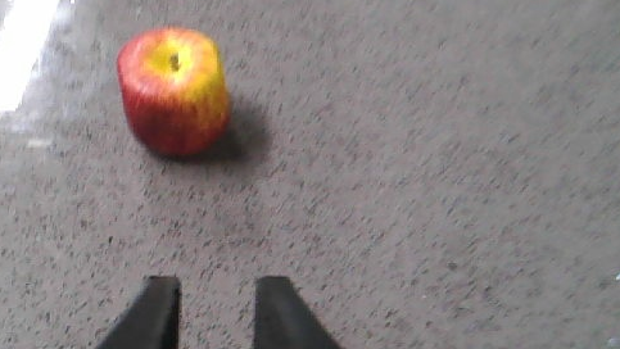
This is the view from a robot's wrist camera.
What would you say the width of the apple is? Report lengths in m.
roughly 0.059 metres
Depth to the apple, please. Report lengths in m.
roughly 0.371 metres
